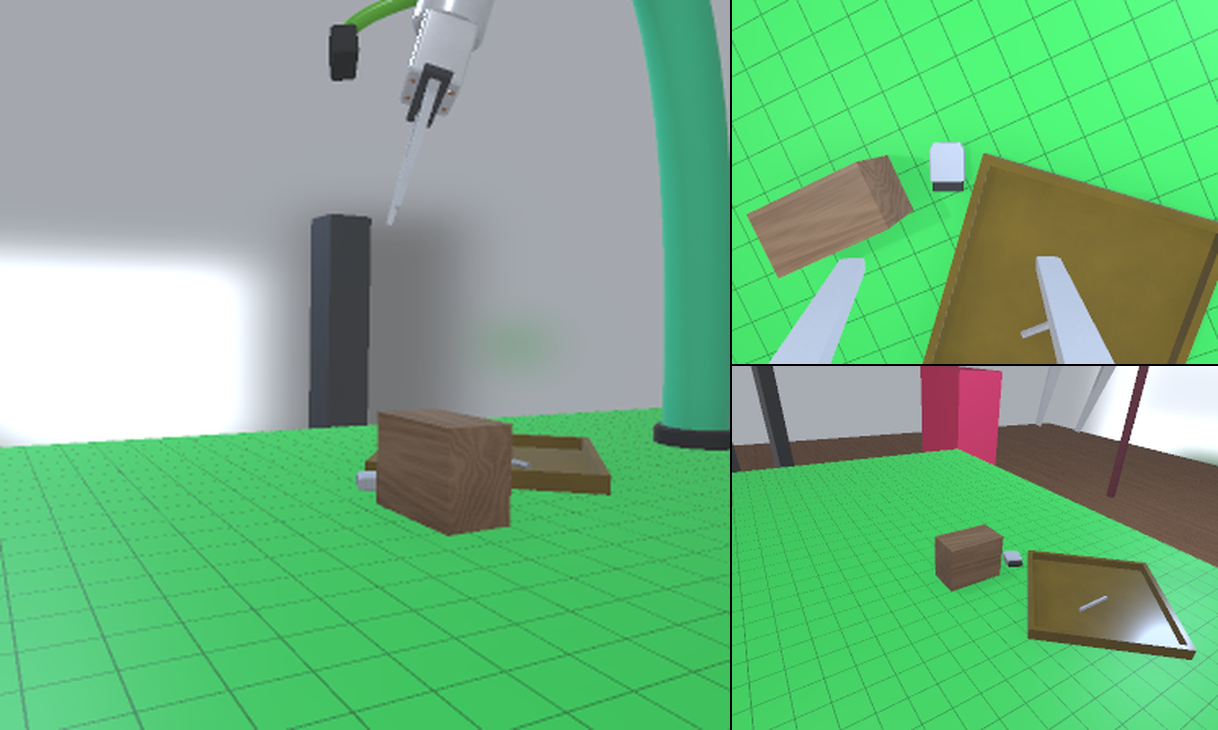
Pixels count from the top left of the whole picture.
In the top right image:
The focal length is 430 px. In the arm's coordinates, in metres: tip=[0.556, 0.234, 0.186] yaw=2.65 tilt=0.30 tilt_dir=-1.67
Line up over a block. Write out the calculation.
Block: pixel (830, 214)
Spot straight below the gripper: (996, 177)
Offset right in the picture ≈ -0.110 m
Offset up in the picture ≈ -0.018 m
Picture right, in the arm's axes = (cos(yaw), sin(yaw)) = (cos(2.65), sin(2.65)) = (-0.882, 0.472)
Picture up, in the arm's axes = (-sin(yaw), cos(yaw)) = (-0.472, -0.882)
Move = offset right × picture right + offset up × picture up = -0.110 × (-0.882, 0.472) + (-0.018) × (-0.472, -0.882) = (0.106, -0.036) m
Target = tip + move = (0.556, 0.234) + (0.106, -0.036) = (0.662, 0.198) m
Length of the move = √(0.106² + (-0.036)²) = 0.112 m
Already lined up (within 0.02 m)? 0.112 ≥ 0.02, so no
